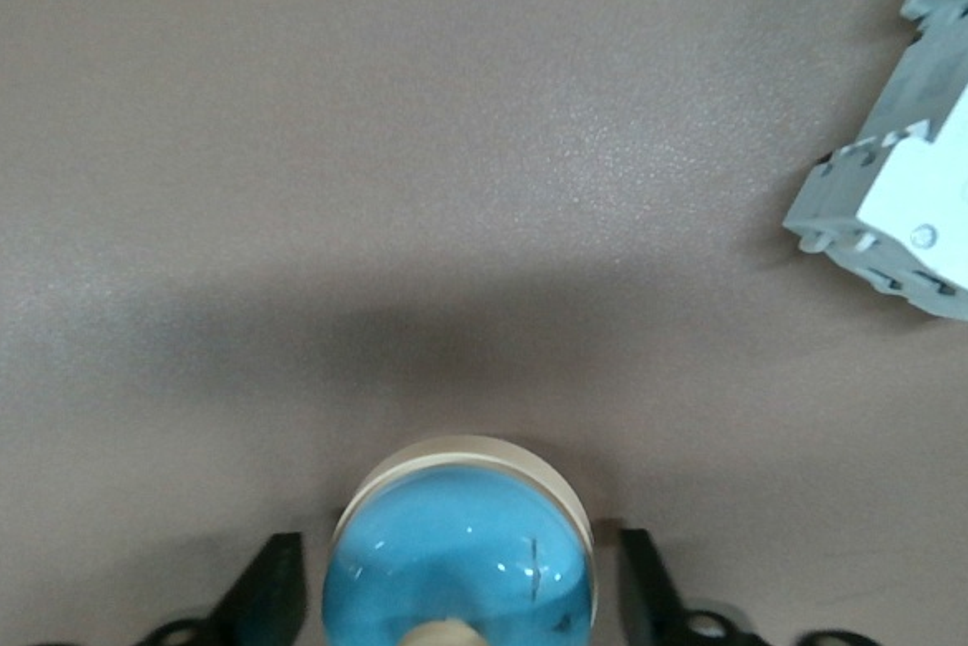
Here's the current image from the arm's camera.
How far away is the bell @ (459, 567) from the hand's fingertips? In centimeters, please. 4.5 cm.
